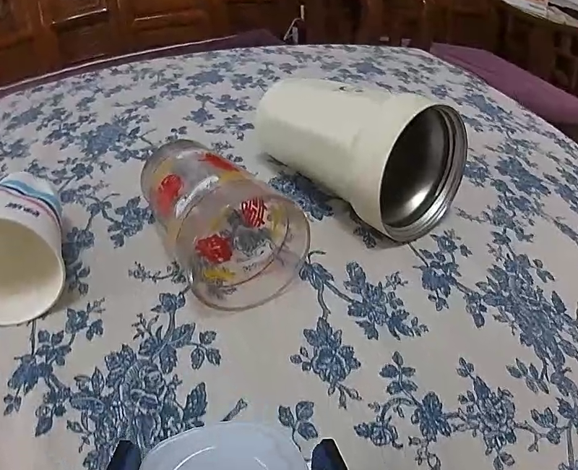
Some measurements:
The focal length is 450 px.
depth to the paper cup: 0.200 meters
